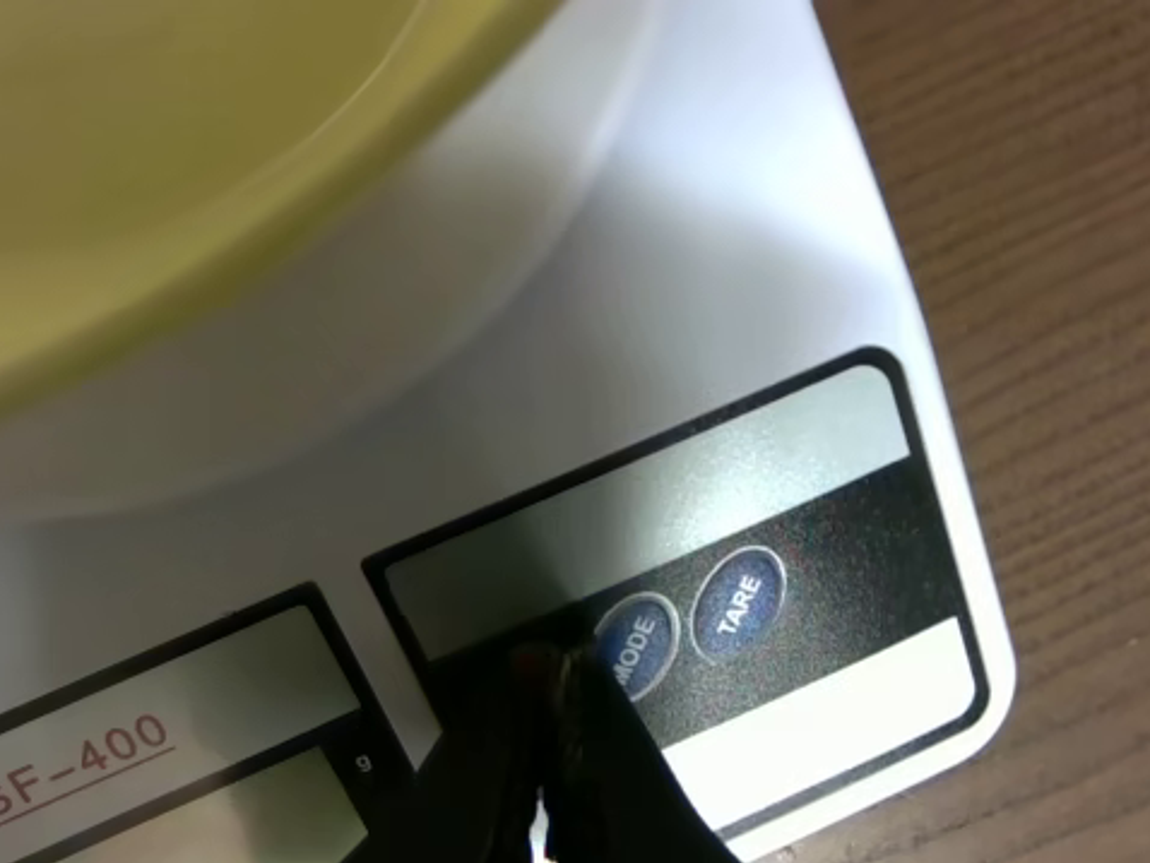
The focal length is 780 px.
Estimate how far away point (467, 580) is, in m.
0.092
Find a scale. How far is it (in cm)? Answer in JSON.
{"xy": [665, 479], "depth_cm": 9.3}
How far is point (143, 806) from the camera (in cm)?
9.1
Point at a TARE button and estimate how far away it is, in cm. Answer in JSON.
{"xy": [739, 602], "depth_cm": 9.7}
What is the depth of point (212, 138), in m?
0.085
